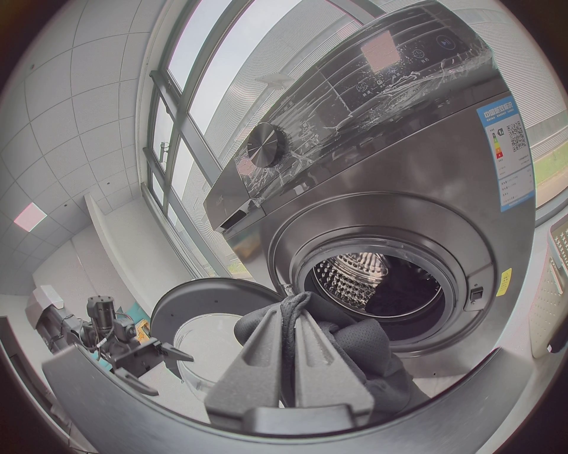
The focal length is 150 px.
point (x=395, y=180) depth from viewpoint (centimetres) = 13.6
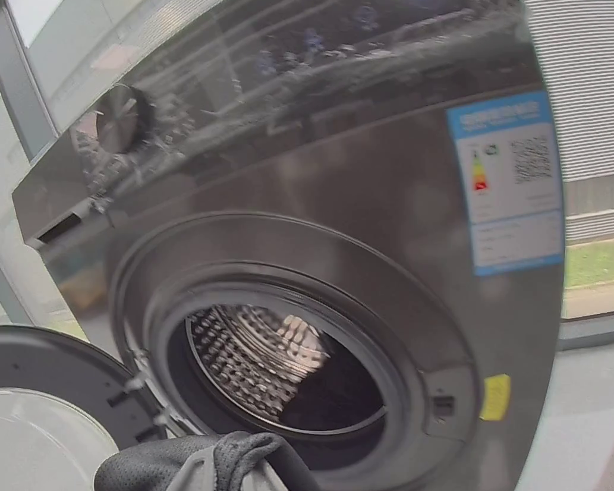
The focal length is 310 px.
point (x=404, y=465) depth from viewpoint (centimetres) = 31.5
